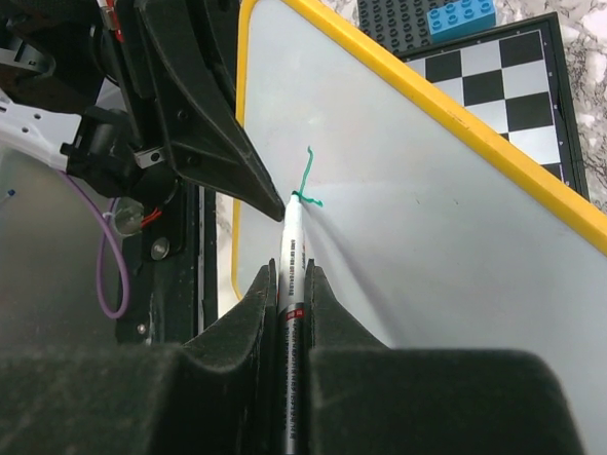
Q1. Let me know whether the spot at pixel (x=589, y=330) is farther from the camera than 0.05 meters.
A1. yes

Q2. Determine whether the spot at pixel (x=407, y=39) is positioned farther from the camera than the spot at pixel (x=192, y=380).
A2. yes

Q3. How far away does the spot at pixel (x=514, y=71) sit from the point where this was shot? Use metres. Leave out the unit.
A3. 0.368

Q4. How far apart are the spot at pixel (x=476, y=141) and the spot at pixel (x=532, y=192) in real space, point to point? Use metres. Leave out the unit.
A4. 0.020

